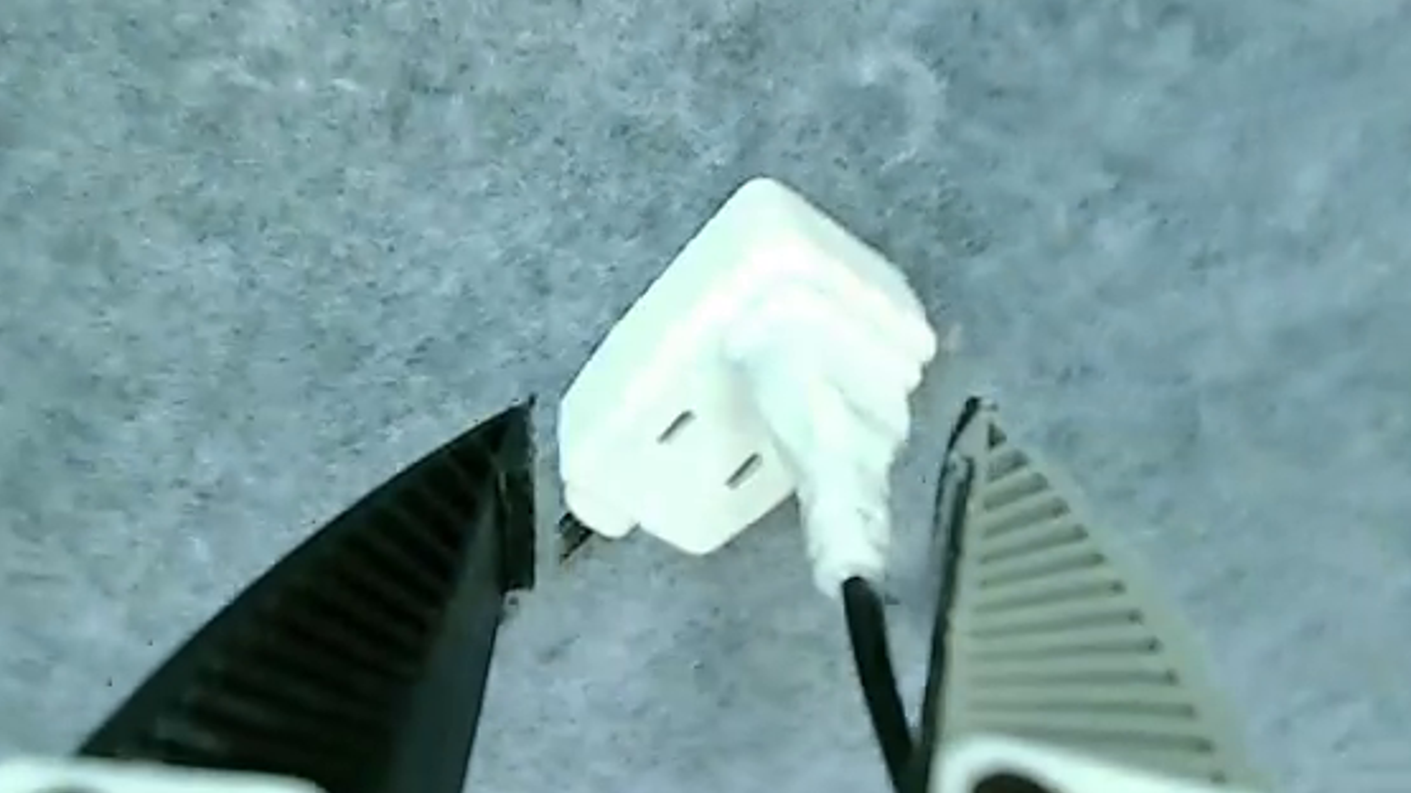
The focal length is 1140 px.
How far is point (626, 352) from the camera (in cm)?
15.7
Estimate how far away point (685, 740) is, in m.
0.206
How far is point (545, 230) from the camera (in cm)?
15.9
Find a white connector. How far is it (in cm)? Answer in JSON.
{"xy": [756, 382], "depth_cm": 14.3}
